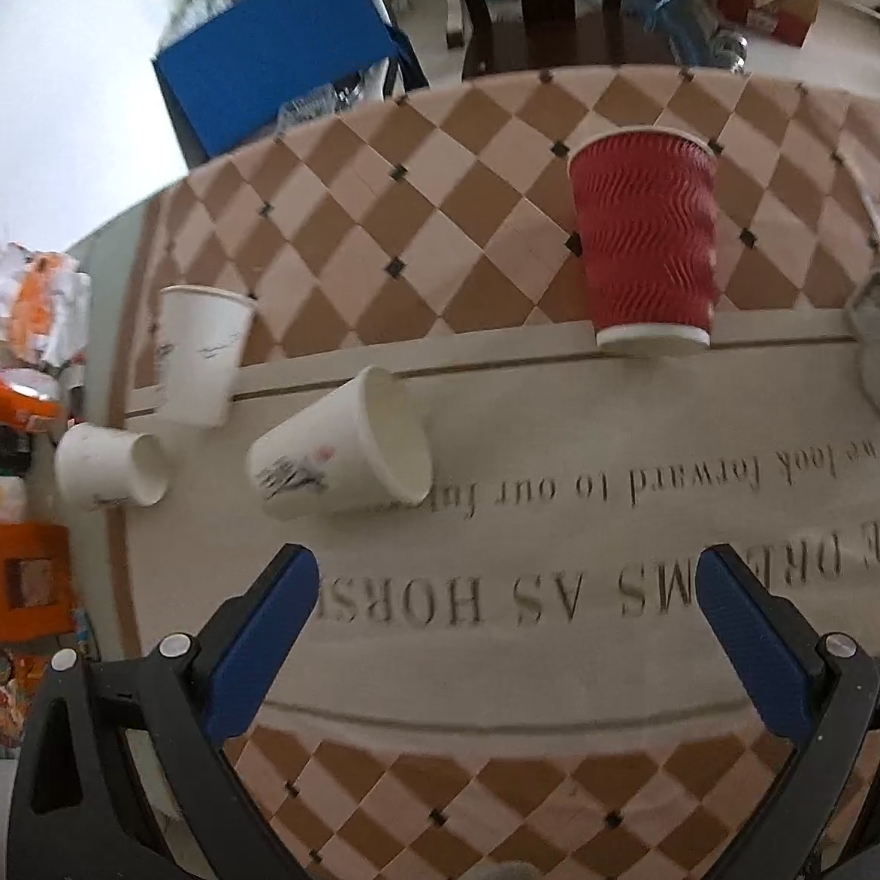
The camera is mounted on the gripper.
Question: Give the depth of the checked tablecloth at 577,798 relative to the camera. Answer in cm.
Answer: 22.2 centimeters from the camera.

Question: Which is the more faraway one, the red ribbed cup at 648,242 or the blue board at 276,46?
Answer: Looks like the blue board.

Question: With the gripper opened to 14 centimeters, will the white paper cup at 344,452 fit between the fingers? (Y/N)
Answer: Y

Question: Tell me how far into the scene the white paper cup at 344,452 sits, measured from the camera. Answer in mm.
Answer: The depth is 209 millimeters.

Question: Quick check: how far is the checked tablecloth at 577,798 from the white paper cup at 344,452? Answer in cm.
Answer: My estimate is 26.5 centimeters.

